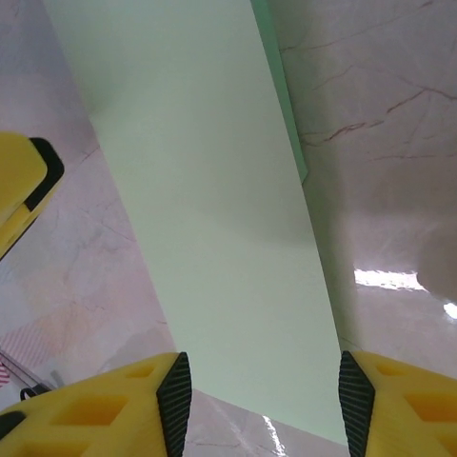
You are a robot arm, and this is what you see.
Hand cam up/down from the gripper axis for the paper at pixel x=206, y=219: Up
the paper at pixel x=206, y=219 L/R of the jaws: Left
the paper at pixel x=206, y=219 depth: 146 mm
